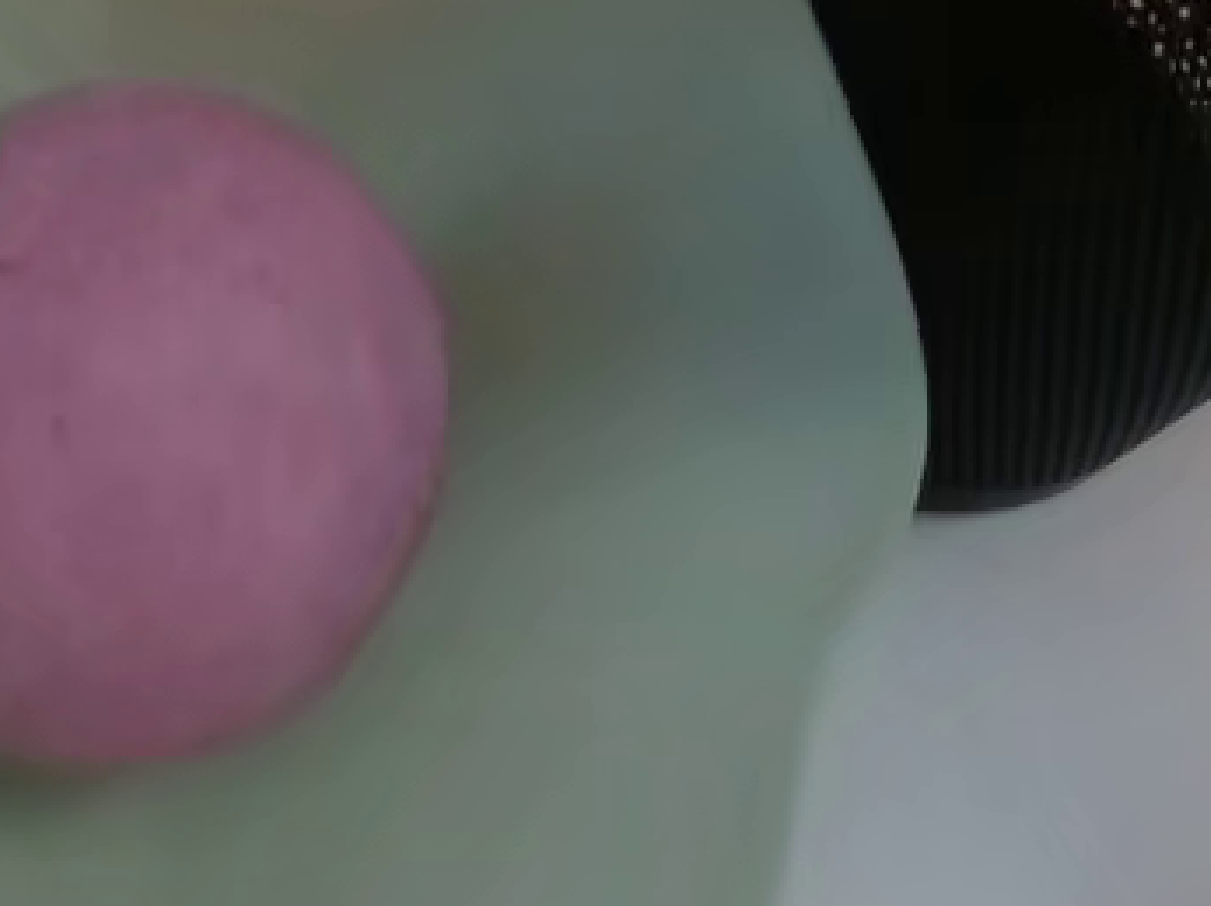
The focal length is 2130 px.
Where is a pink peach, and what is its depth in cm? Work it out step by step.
Pixel: (106, 407)
Edges: (101, 89), (101, 767)
Size in the image = 767 − 89 = 678 px
Actual size ≈ 6.3 cm
Depth = focal length × actual size ÷ size in the image = 2130 × 6.3 ÷ 678 = 19.8 cm
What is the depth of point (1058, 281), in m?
0.21
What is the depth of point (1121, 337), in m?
0.22
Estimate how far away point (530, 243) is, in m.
0.23
